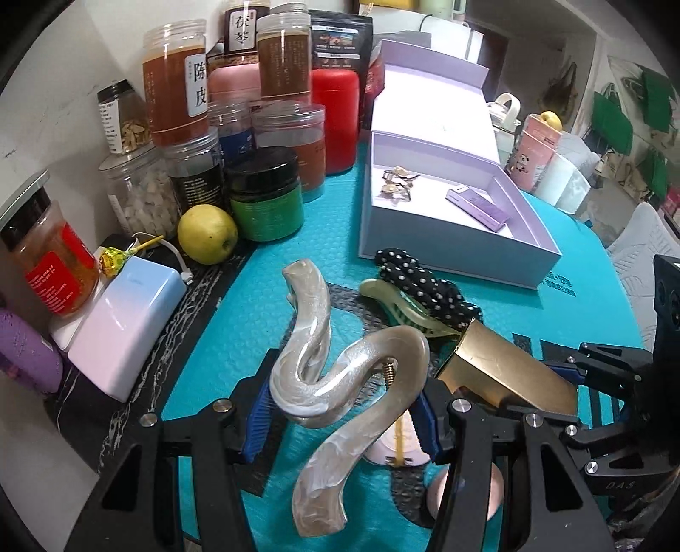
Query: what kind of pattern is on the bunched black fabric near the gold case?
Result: it has small white polka dots.
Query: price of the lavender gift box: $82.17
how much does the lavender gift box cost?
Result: it costs $82.17
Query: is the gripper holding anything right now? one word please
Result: yes
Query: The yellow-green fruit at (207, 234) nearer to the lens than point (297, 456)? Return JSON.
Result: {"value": false}
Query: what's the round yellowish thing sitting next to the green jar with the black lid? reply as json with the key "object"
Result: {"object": "fruit"}
